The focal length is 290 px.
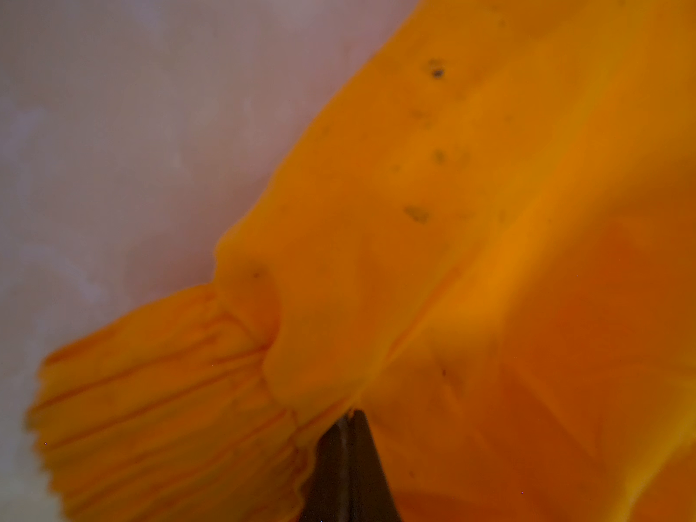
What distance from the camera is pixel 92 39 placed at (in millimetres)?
67

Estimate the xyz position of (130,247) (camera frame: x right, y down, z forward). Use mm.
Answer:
(-57, -3, 77)

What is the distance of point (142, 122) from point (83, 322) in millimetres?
51

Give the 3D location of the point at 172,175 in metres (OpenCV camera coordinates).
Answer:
(-0.046, -0.021, 0.077)

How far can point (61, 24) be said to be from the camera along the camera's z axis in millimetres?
65

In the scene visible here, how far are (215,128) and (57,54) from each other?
3.4 centimetres

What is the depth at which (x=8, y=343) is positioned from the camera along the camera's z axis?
0.072 meters

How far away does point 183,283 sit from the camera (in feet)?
0.270

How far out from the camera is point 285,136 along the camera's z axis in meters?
0.083

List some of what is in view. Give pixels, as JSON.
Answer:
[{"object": "gathered waistband", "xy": [156, 407]}]

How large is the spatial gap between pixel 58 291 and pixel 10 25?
0.056m

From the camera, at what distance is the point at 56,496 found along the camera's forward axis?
0.081 meters

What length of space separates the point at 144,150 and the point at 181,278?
0.105 feet

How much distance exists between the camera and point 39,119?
67 mm

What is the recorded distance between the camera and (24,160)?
0.220 feet
